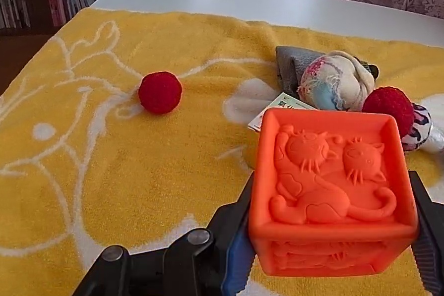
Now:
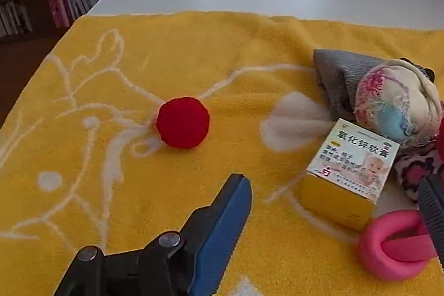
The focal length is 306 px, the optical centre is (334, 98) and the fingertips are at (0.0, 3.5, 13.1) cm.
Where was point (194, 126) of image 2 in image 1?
[168, 94]
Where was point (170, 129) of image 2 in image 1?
[148, 95]
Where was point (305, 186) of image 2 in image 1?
[252, 149]
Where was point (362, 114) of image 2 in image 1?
[302, 91]
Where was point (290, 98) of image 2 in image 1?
[251, 83]
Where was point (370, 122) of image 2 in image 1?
[307, 97]
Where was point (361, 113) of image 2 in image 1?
[302, 90]
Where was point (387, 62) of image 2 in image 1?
[332, 52]
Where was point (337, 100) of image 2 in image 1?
[288, 86]
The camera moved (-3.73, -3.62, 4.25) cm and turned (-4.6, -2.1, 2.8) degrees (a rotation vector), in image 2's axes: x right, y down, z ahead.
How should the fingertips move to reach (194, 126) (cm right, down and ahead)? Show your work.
In image 1: (168, 94)
Lens distortion: noticeable, but triangulation still works here
Corrected for the turn = (168, 94) rotated by (4.6, 2.1, -2.8) degrees = (181, 77)
Disparity in y = 77 - 126 = -49 px
Pixels from centre = 77 - 98 = -21 px
Depth = (focal length * move down - pixels from centre * move ahead) / disparity = (306 * (-3.62) - (-21) * 4.25) / (-49) = (-1107.72 - (-89.25)) / (-49) = -1018.47 / (-49) = 20.8 cm
Right of the camera ~ -10.4 cm
Down from the camera ~ 2.0 cm
Offset = (right, down, depth) - fingertips = (-10.4, 2.0, 20.8) - (0.0, 3.5, 13.1) = (-10.4, -1.5, 7.7) cm
If I closed now, would that point be between the fingertips? no
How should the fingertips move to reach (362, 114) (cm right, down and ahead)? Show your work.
In image 1: (302, 91)
Lens distortion: small
Corrected for the turn = (302, 91) rotated by (4.6, 2.1, -2.8) degrees = (312, 68)
Disparity in x = 312 - 362 = -50 px
Pixels from centre = 312 - 334 = -22 px
Depth = (focal length * move right - pixels from centre * move ahead) / disparity = (306 * (-3.73) - (-22) * 4.25) / (-50) = (-1141.38 - (-93.5)) / (-50) = -1047.88 / (-50) = 21.0 cm
Right of the camera = (x - centre x) * depth / focal length = (362 - 334) * 21.0 / 306 = 1.9 cm
Down from the camera = (y - centre y) * depth / focal length = (114 - 98) * 21.0 / 306 = 1.1 cm
Offset = (right, down, depth) - fingertips = (1.9, 1.1, 21.0) - (0.0, 3.5, 13.1) = (1.9, -2.4, 7.9) cm
If I closed now, would that point be between the fingertips? no
